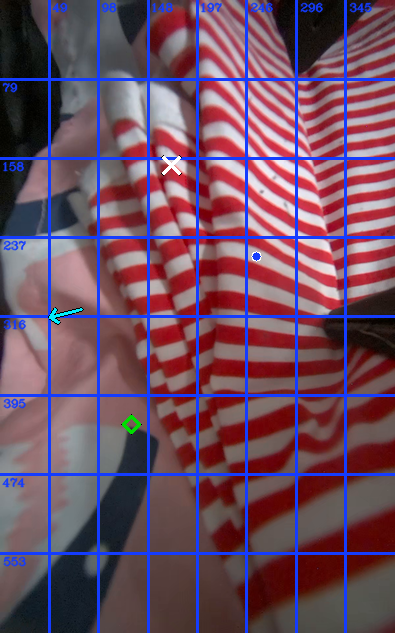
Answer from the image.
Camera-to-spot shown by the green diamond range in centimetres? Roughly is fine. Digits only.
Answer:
9
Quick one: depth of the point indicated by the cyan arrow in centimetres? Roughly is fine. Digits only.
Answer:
10
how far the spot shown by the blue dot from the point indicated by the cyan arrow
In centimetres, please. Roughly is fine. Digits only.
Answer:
9
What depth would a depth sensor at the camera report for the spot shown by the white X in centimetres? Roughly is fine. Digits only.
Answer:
9
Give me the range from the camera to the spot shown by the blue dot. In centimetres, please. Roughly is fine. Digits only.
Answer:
8
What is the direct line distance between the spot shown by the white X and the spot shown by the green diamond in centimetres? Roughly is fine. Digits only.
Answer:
10
